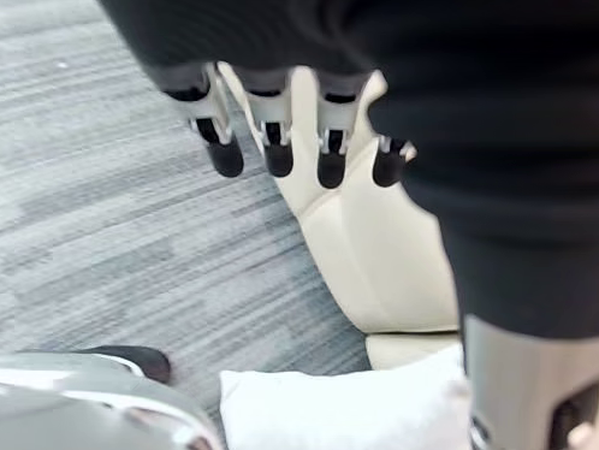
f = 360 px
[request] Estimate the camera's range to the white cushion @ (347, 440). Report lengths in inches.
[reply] 11.7 inches from the camera.
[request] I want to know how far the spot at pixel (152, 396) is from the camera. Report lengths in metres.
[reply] Depth: 0.198 metres.
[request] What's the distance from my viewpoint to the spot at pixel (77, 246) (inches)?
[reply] I'd estimate 20.8 inches.
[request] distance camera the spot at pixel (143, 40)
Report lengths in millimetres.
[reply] Around 71 millimetres.
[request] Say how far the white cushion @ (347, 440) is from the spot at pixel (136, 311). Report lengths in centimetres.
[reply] Roughly 35.8 centimetres.
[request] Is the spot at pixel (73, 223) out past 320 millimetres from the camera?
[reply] yes
